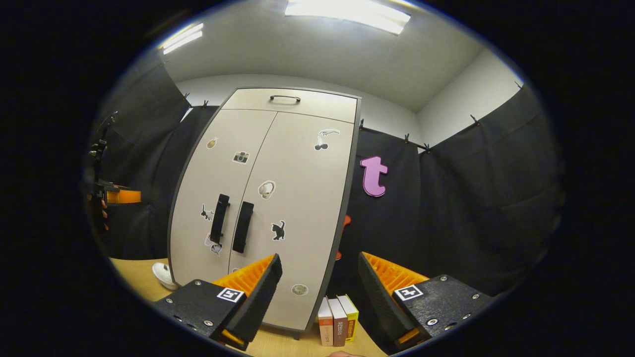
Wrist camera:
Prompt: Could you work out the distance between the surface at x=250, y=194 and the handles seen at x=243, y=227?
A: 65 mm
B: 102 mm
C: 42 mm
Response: B: 102 mm

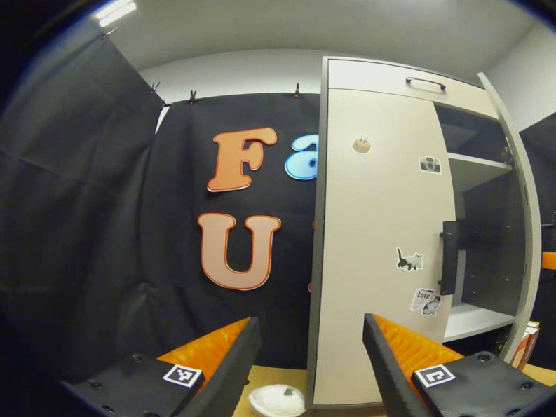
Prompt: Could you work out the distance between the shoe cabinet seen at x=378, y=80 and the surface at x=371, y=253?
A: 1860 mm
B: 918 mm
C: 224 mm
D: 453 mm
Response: D: 453 mm

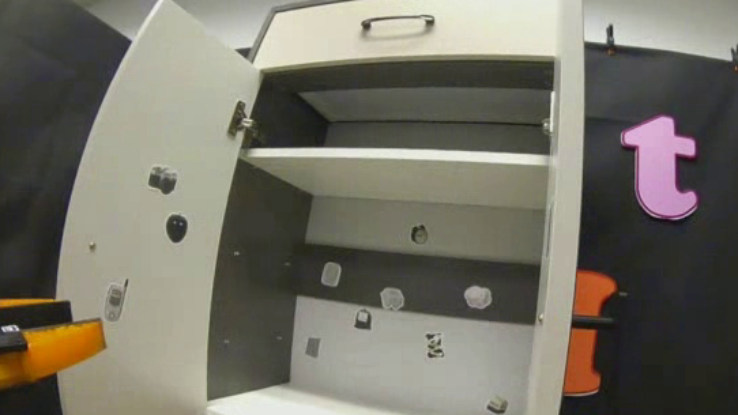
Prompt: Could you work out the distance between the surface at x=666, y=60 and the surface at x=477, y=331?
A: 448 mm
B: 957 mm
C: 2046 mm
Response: B: 957 mm

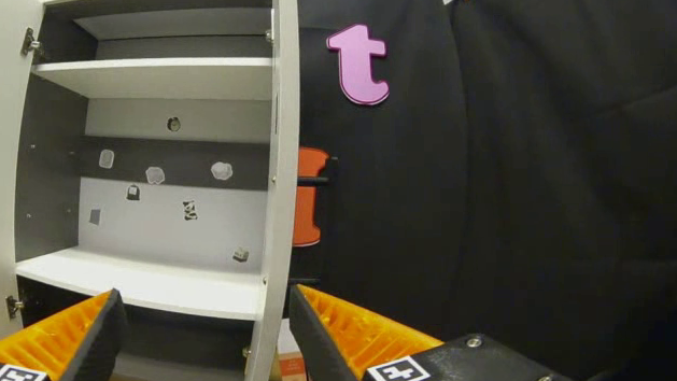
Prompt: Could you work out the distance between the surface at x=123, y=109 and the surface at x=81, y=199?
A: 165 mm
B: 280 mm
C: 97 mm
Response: B: 280 mm

